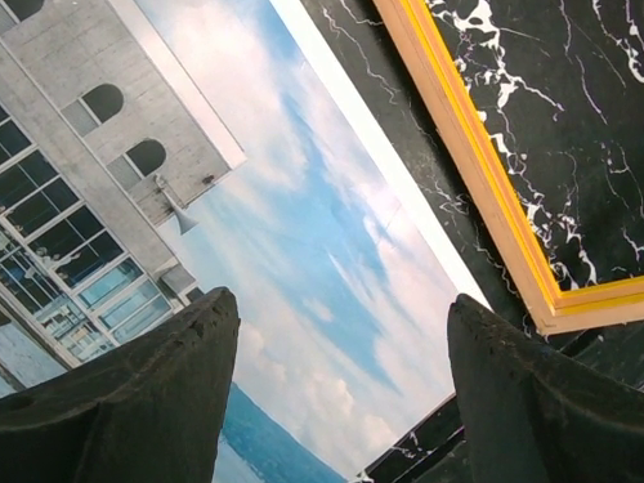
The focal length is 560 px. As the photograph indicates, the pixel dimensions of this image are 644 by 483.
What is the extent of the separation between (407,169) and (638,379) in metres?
0.267

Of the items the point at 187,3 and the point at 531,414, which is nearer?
the point at 531,414

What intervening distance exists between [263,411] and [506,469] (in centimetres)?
27.4

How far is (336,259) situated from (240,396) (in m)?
0.102

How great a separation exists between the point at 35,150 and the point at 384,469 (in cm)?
29.6

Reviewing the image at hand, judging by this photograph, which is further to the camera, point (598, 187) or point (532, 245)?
point (598, 187)

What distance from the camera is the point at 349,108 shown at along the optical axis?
33.0 cm

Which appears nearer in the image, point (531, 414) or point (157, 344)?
point (531, 414)

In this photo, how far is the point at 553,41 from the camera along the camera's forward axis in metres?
0.362

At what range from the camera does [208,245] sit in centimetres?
32.2

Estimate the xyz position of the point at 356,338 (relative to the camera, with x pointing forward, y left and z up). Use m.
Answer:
(0.357, -0.022, -0.062)

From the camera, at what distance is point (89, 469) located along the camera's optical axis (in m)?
0.067

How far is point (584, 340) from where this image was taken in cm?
41.4

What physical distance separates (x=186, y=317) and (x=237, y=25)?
23.0 cm

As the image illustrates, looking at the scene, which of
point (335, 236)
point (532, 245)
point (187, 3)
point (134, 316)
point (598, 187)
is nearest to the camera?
point (187, 3)

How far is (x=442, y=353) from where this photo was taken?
376 millimetres

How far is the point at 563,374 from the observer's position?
87 millimetres

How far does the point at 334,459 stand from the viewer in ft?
1.207

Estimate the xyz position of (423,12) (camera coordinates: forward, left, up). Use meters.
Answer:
(0.319, -0.059, 0.134)

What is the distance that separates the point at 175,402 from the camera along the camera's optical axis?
9.9cm

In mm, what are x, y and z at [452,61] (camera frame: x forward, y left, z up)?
(346, -83, 114)

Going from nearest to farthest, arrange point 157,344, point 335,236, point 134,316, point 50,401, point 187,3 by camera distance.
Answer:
point 50,401, point 157,344, point 187,3, point 134,316, point 335,236

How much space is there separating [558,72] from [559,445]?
13.94 inches
